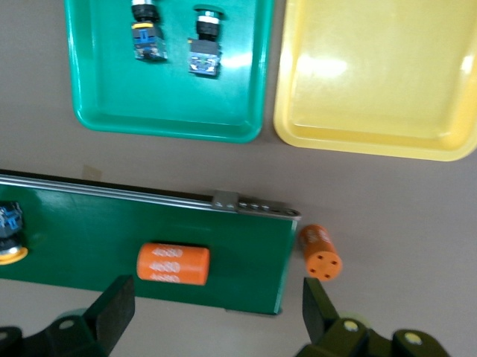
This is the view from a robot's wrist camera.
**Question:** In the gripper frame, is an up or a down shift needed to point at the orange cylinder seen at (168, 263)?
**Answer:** The gripper should go down.

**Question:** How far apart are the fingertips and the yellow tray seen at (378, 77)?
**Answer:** About 34.1 cm straight-line.

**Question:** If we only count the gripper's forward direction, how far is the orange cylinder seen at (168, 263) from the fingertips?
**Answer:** About 19.1 cm along the axis.

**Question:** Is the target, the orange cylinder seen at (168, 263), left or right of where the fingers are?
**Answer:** Left.

